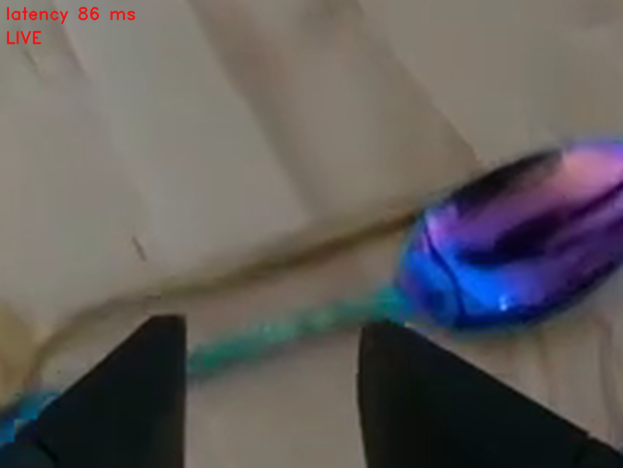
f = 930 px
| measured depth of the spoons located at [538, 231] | 22.2 cm |
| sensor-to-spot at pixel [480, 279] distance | 22.3 cm |
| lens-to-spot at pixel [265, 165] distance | 26.9 cm |
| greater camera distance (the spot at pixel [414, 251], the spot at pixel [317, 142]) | The spot at pixel [317, 142] |
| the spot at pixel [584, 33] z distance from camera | 29.6 cm |
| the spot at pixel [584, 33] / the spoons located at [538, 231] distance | 10.1 cm |
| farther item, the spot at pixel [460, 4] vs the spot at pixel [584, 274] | The spot at pixel [460, 4] |
